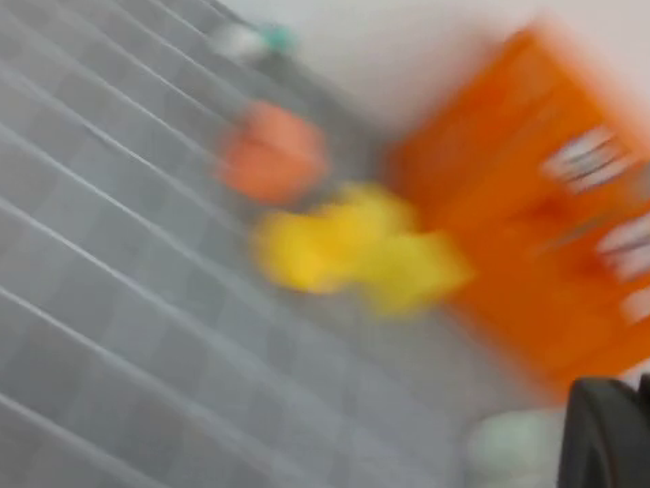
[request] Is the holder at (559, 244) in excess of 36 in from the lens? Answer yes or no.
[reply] No.
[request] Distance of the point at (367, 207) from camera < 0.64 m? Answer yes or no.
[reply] Yes.
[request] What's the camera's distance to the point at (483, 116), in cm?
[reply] Close to 56 cm.
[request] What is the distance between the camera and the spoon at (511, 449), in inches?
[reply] That's 19 in.
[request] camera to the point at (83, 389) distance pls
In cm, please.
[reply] 30 cm or so.
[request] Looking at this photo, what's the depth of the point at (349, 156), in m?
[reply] Estimated at 0.60 m.
